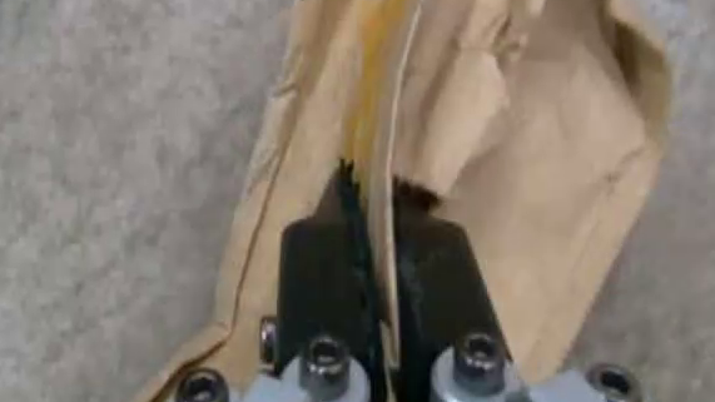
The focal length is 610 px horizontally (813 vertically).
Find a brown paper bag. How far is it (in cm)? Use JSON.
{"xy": [467, 56], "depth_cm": 13.5}
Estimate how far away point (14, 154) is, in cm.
20.5
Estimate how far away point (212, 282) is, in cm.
17.8
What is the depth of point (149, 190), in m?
0.193
